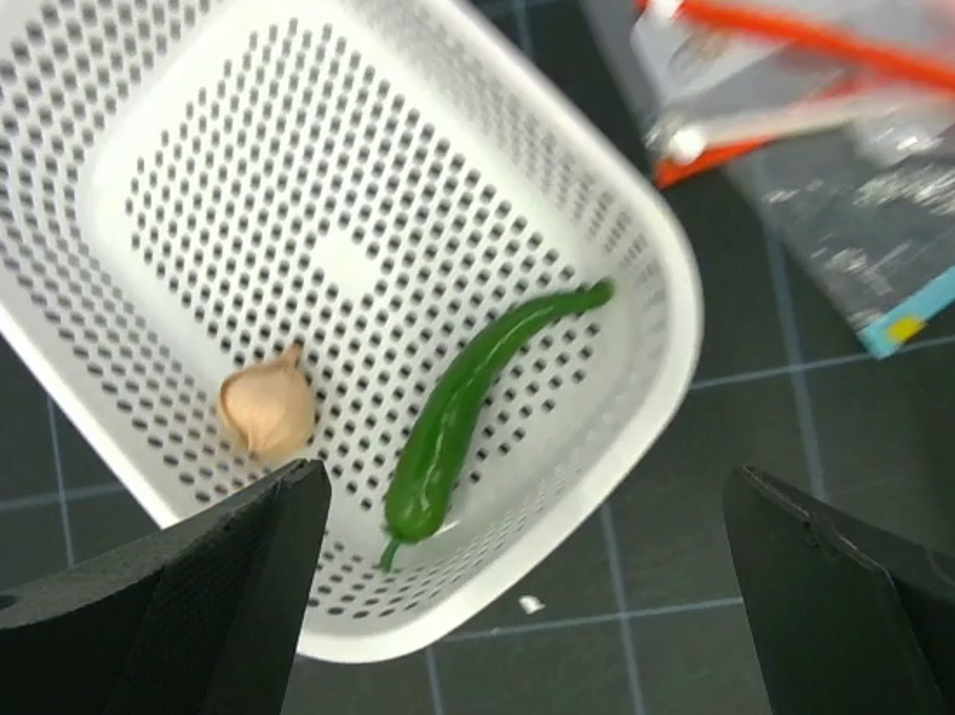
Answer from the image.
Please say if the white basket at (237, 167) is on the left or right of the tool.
left
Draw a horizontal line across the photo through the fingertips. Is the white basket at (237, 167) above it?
yes
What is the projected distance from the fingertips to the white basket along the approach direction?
26 centimeters
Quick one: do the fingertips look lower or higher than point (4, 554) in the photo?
higher
